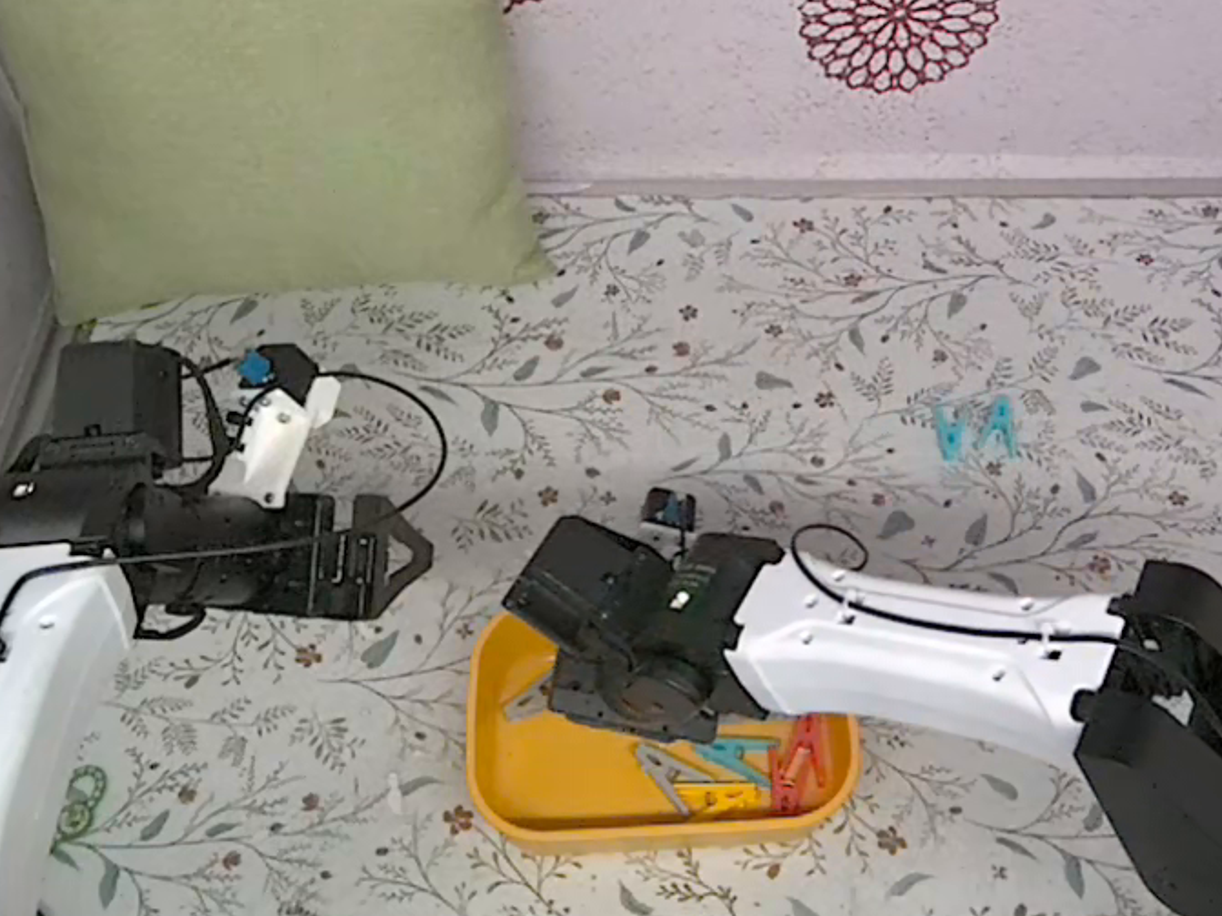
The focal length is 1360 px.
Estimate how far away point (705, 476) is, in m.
1.05
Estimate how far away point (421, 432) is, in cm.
107.6
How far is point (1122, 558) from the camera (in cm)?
100.5
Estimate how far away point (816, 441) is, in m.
1.07
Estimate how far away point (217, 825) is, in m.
0.88
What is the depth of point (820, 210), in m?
1.24
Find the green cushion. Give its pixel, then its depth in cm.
(264, 55), 98.5 cm
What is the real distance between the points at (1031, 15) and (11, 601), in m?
0.92
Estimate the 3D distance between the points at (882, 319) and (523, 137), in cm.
37.5
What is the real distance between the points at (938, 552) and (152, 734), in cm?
56.8
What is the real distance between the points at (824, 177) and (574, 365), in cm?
33.1
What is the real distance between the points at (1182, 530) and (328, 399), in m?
0.64
